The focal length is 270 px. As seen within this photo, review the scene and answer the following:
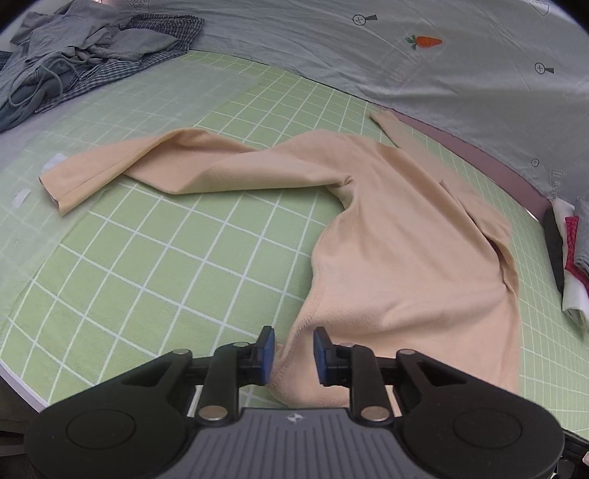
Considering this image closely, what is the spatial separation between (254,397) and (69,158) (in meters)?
0.353

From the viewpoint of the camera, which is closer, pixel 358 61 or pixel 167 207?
pixel 167 207

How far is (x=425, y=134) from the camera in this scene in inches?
20.71

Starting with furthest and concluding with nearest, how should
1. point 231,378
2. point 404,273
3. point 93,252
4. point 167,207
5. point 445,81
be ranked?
point 445,81
point 404,273
point 167,207
point 93,252
point 231,378

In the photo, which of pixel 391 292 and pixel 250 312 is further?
pixel 391 292

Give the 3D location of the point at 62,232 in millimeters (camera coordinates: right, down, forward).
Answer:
(-237, -35, 206)

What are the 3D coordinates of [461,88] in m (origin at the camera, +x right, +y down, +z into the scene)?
(0.362, -0.385, 0.416)

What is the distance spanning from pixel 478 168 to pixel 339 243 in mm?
545

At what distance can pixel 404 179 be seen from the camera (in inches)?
15.11

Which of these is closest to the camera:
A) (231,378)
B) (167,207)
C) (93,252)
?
(231,378)

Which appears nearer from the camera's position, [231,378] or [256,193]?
[231,378]

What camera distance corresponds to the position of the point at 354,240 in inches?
11.36

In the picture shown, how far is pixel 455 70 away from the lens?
38.9 cm

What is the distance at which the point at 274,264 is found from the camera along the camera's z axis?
0.840 feet

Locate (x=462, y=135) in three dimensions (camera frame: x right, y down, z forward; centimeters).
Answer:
(40.2, -31.3, 50.9)

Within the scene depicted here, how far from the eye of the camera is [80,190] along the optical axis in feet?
0.742

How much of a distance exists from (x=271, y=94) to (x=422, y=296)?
1.357 ft

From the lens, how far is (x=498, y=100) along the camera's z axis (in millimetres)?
398

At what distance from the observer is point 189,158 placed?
29.4cm

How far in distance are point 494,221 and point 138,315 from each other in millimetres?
539

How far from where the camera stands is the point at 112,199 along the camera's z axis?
0.240 metres

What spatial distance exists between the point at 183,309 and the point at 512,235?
0.611 meters

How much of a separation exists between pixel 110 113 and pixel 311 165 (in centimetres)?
32.8
